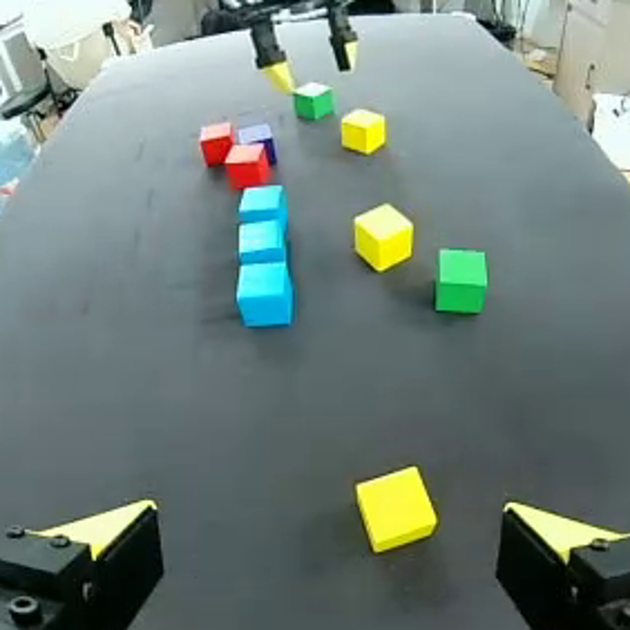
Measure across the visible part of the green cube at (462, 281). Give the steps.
True span ≈ 3.9 cm
Edges: (462, 251), (462, 311)
Span in pixels = 311 − 251 = 60 px
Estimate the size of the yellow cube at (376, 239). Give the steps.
True span ≈ 4.3 cm
Edges: (356, 249), (410, 223)
Span in pixels = √((410 − 356)² + (249 − 223)²) = 60 px
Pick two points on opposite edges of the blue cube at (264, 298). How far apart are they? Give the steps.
True span ≈ 3.9 cm
Edges: (264, 264), (264, 325)
Span in pixels = 325 − 264 = 61 px
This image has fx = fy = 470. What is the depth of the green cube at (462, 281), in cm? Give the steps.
Distance from the camera = focal length × true span / span in pixels = 470 × 3.9 / 60 = 30.6 cm
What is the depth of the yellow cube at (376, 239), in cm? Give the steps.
Distance from the camera = focal length × true span / span in pixels = 470 × 4.3 / 60 = 33.7 cm
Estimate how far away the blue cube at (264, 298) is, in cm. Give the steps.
Distance from the camera = focal length × true span / span in pixels = 470 × 3.9 / 61 = 30.0 cm
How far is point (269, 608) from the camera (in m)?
0.20
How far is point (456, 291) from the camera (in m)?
0.29
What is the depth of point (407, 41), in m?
0.61
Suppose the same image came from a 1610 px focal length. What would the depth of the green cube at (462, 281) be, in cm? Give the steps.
Distance from the camera = focal length × true span / span in pixels = 1610 × 3.9 / 60 = 104.7 cm
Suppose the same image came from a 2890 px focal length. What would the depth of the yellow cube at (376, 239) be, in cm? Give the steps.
Distance from the camera = focal length × true span / span in pixels = 2890 × 4.3 / 60 = 207.1 cm
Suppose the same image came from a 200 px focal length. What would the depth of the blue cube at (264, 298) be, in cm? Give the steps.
Distance from the camera = focal length × true span / span in pixels = 200 × 3.9 / 61 = 12.8 cm
